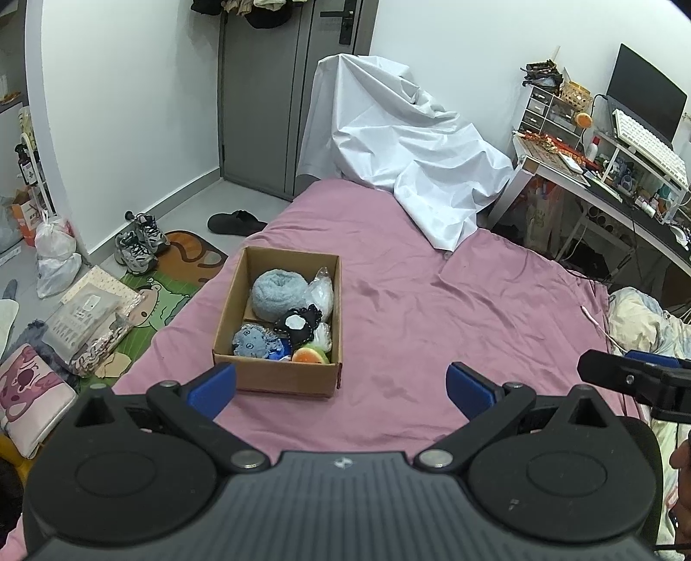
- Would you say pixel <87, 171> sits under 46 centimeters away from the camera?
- No.
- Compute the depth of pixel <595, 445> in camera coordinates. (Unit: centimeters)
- 5.1 centimeters.
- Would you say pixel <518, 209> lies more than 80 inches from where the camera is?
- No.
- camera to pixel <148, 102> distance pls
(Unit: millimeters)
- 996 millimeters.
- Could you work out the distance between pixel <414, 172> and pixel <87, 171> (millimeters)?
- 1191 millimeters.
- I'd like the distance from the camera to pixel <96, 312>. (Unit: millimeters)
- 849 millimeters.
